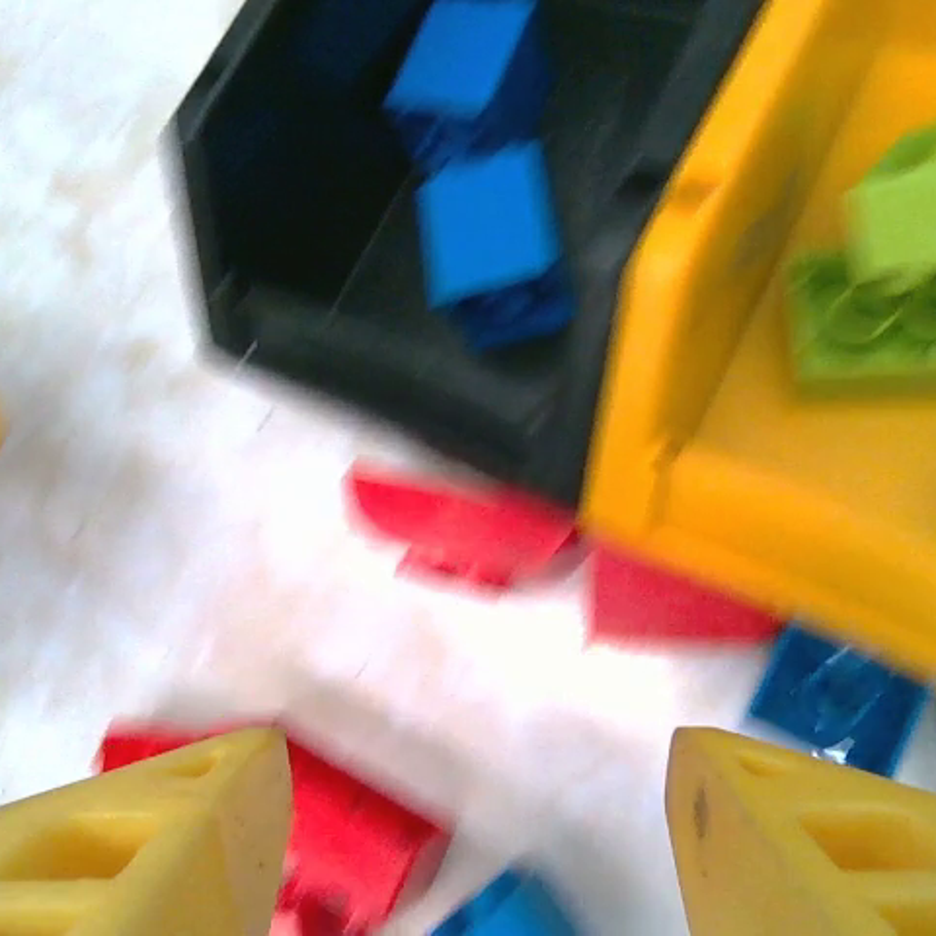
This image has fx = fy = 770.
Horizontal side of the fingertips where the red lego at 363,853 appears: left
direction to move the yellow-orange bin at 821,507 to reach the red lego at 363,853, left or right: left
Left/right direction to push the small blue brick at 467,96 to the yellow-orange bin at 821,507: right.
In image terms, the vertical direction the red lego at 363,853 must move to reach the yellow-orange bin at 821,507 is up.
